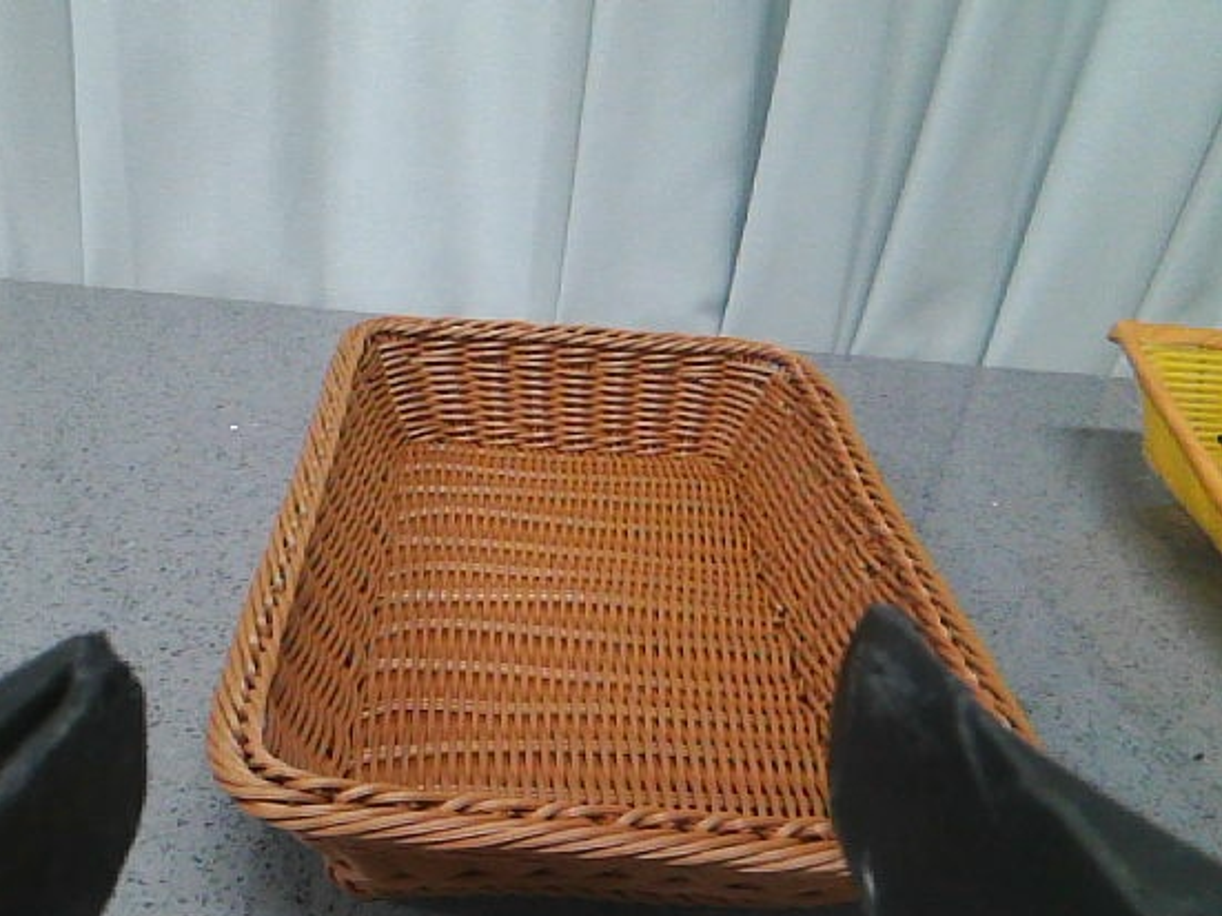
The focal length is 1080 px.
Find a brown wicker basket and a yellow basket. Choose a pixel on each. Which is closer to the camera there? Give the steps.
Brown wicker basket: pixel (571, 571), depth ≈ 47.3 cm
Yellow basket: pixel (1176, 360), depth ≈ 60.8 cm
Comparison: 47.3 < 60.8
Closer: brown wicker basket
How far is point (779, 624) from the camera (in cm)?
44.9
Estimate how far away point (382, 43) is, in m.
0.659
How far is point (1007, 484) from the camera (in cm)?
61.2
